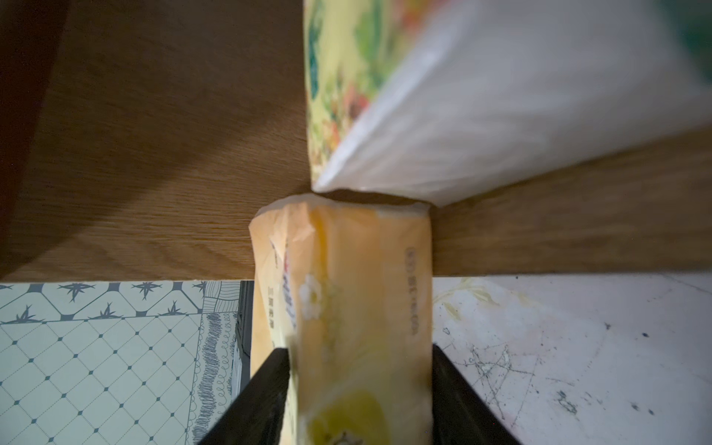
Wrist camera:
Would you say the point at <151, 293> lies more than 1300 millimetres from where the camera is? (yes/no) No
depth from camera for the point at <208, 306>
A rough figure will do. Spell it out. Five hundred ninety-six millimetres
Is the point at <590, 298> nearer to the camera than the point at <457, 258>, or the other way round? The point at <457, 258>
